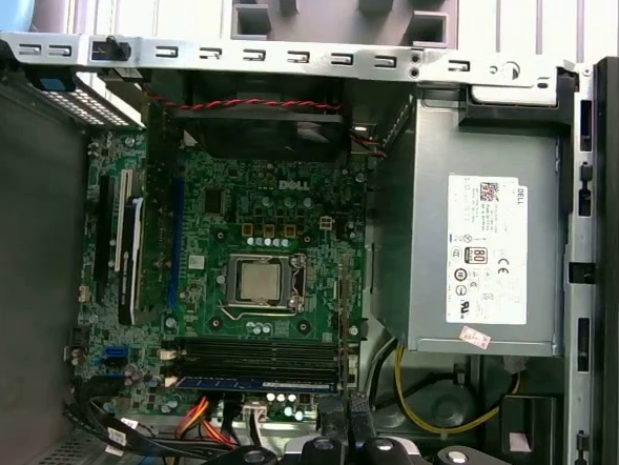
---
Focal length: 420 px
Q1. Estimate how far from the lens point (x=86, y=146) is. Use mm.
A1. Approximately 367 mm.

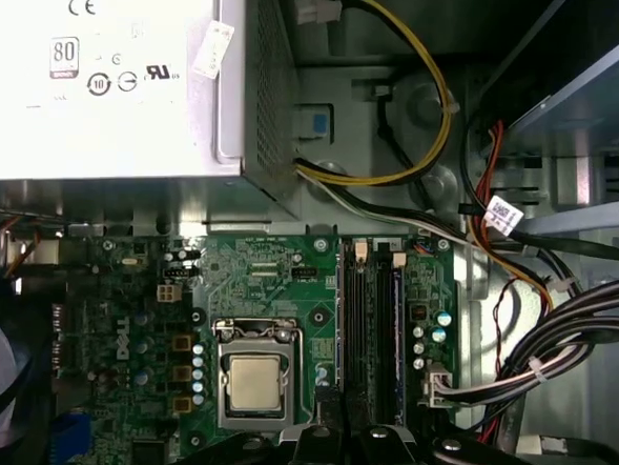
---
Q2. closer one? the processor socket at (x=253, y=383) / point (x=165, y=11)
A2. Point (x=165, y=11).

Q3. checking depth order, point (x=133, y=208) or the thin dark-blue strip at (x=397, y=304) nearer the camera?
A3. Point (x=133, y=208).

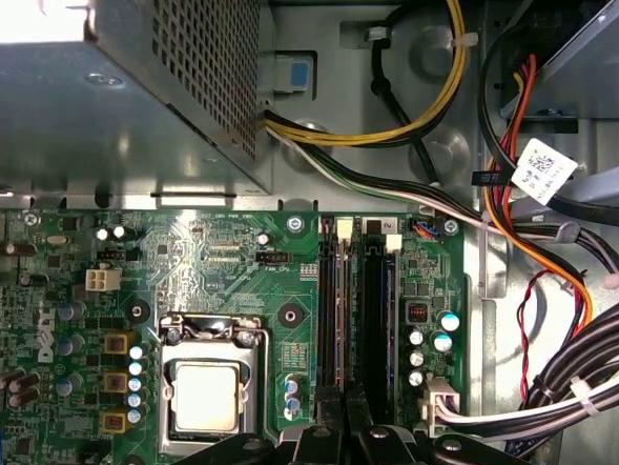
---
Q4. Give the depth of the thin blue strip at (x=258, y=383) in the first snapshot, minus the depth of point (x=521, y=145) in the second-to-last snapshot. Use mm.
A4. 116 mm.

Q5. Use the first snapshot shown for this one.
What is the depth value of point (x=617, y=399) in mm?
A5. Approximately 195 mm.

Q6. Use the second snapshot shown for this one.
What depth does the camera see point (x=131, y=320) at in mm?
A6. Approximately 256 mm.

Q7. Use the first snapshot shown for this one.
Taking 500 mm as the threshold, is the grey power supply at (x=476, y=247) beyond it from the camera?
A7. Nope.

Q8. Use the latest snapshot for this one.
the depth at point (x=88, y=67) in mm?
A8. Approximately 68 mm.

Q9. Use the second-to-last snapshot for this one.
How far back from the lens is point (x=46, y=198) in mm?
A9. Approximately 155 mm.

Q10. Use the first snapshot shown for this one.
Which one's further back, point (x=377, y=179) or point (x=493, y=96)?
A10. Point (x=377, y=179).

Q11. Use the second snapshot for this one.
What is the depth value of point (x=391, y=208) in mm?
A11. Approximately 249 mm.

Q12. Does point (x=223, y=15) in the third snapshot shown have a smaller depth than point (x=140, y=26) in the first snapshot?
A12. Yep.

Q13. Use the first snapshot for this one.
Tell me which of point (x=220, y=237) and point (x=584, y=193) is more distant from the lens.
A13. Point (x=220, y=237).

